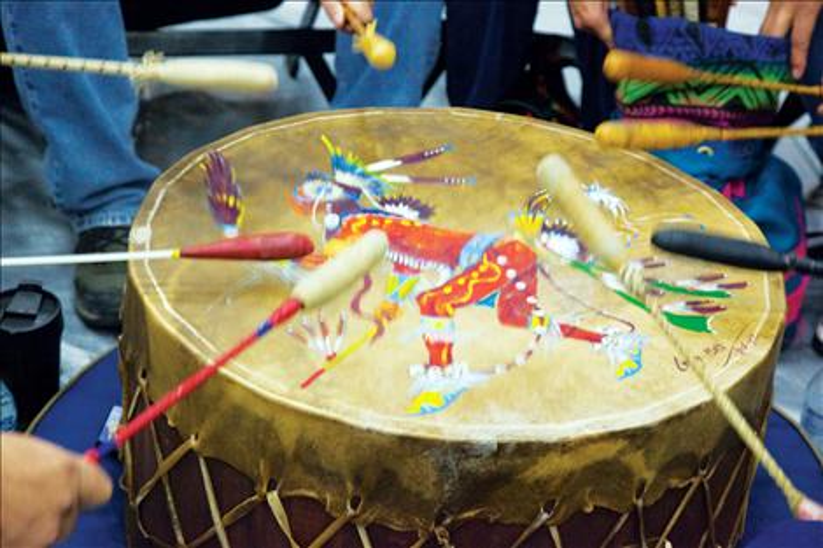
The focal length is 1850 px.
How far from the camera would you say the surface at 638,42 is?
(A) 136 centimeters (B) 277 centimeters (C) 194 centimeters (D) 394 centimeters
B
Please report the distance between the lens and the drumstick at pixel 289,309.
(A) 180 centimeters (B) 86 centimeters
A
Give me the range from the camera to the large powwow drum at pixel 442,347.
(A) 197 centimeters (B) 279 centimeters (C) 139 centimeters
A
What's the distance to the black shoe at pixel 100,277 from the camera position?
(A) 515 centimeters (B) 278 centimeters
B
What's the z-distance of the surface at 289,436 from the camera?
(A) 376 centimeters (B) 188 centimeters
B
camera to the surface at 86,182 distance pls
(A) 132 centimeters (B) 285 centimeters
B
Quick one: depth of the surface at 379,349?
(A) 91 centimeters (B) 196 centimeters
B
